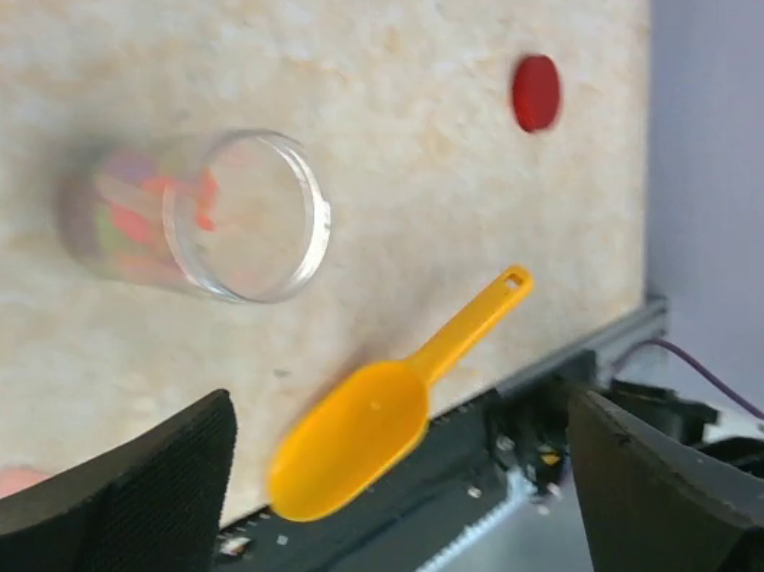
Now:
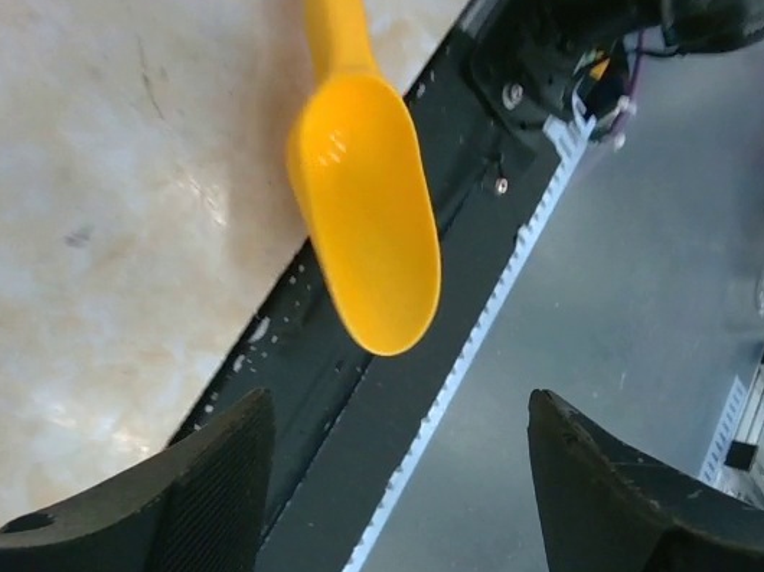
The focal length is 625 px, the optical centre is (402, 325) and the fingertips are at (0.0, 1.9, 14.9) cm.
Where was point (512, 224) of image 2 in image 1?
[465, 519]
